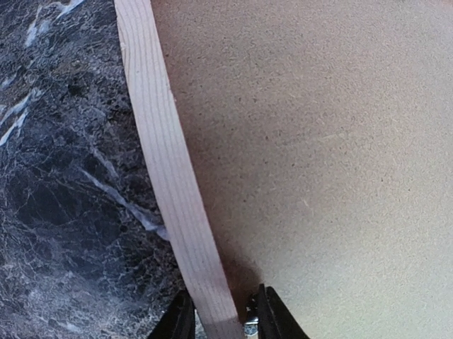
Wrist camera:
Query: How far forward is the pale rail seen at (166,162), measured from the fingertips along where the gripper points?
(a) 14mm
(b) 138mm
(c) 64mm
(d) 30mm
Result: a
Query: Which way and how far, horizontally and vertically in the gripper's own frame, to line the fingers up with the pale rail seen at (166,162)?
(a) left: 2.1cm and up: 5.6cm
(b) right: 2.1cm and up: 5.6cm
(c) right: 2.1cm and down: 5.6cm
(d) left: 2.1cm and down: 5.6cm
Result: a
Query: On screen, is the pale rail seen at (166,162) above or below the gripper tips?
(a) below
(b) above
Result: b
